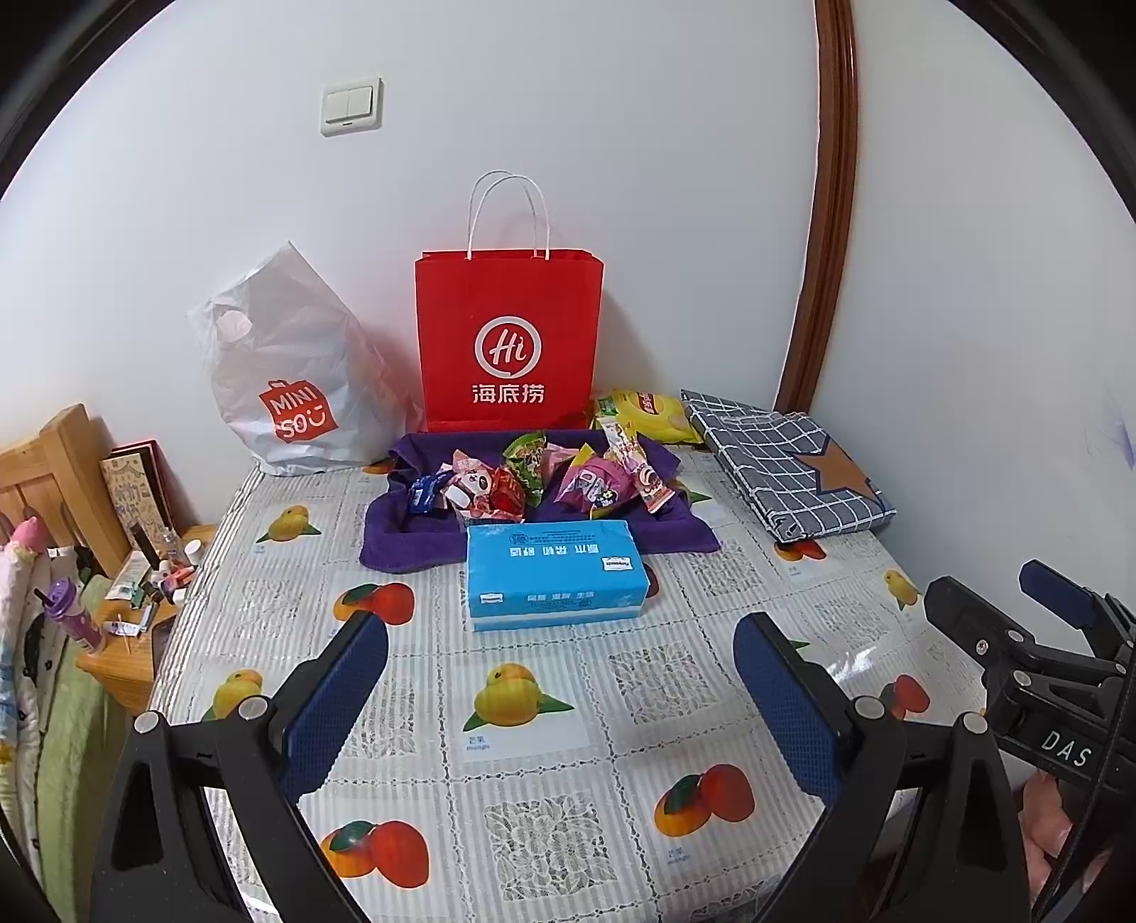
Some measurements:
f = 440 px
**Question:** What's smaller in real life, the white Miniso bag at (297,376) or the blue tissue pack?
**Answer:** the blue tissue pack

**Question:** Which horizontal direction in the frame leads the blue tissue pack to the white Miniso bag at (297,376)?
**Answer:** left

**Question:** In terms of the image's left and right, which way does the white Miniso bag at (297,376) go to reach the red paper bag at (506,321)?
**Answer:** right

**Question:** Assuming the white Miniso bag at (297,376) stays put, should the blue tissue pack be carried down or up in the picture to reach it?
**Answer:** up

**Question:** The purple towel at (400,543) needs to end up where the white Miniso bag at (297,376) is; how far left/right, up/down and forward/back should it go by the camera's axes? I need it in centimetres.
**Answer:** 15.2 cm to the left, 18.8 cm up, 2.6 cm forward

